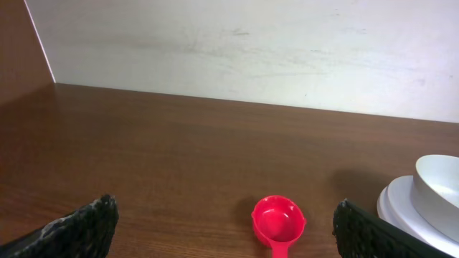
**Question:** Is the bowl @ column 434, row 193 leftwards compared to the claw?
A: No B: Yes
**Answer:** A

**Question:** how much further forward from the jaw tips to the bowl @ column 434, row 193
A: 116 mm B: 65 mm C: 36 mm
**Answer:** A

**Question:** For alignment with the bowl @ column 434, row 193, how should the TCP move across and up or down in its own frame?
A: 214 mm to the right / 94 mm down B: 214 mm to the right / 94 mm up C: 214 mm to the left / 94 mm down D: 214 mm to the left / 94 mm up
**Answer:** A

